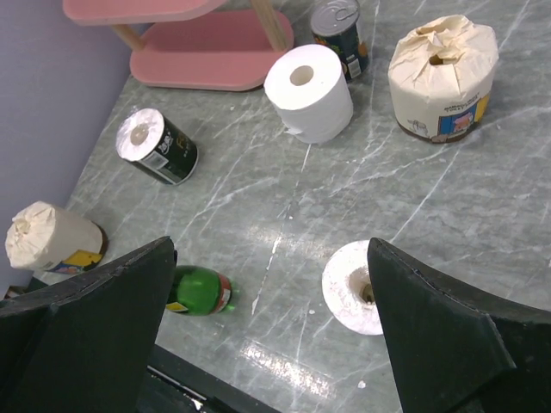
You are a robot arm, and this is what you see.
Would the gripper still be short of the tin can at pixel (336, 23) after advancing 30 cm in the direction it points? Yes or no?
yes
Please say distance from gripper finger tip until the green bottle at pixel (201, 292). In centimetres, please. Digits only.
33
Quick check: fingertips to the plain white roll at pixel (305, 85), along the approach axis, how far (centimetres)? Digits only.
35
What left-right shift would put the TCP in line with the tin can at pixel (336, 23) (centimetres)? Digits only. Use signs: + is right.
+8
In the left-right direction, how far is the plain white roll at pixel (305, 85) from the fingers (centimetres)? Digits only. Count right as positive.
+3
